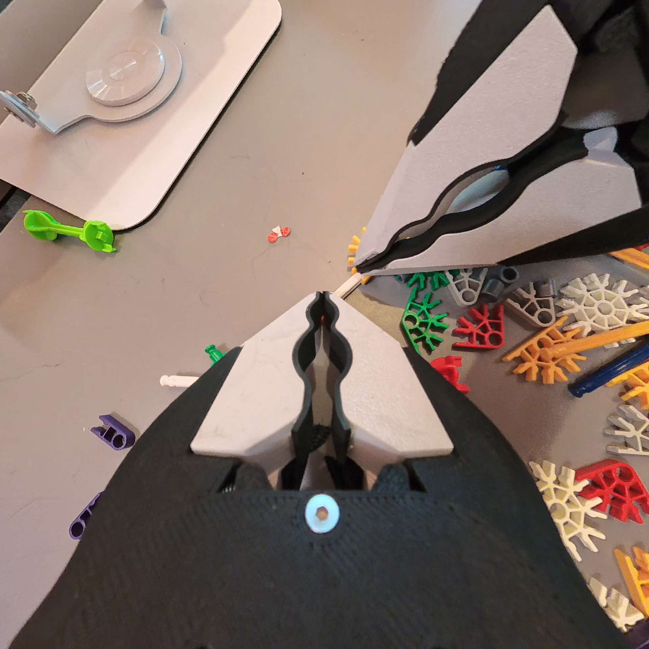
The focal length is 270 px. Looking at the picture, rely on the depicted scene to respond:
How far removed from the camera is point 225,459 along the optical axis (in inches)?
2.44

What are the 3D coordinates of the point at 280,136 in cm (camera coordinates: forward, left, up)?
(18.9, 3.1, 13.1)

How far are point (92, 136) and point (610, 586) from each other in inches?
15.60

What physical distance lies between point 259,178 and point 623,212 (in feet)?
0.592

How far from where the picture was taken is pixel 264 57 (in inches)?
8.15

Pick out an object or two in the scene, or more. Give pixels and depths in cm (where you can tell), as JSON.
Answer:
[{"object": "small orange connector", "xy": [322, 318]}, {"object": "green connector", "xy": [423, 323], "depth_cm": 14.7}, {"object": "yellow connector", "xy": [354, 245]}, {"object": "white snowflake", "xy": [602, 309], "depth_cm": 13.9}, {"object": "white plate", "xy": [140, 140], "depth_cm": 19.7}]

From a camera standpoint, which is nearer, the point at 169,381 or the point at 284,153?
the point at 169,381

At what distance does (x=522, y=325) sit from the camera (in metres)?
0.144

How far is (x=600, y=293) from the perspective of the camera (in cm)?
13.7

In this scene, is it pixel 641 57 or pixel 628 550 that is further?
pixel 628 550

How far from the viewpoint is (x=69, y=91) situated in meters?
0.212

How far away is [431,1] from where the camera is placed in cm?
20.0

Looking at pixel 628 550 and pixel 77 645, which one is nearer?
pixel 77 645

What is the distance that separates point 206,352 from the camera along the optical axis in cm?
16.0

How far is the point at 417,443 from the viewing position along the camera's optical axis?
0.065 metres

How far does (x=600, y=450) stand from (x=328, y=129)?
0.237m

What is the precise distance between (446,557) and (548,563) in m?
0.019

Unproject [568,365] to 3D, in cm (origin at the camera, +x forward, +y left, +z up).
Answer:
(13.2, -11.9, -2.0)
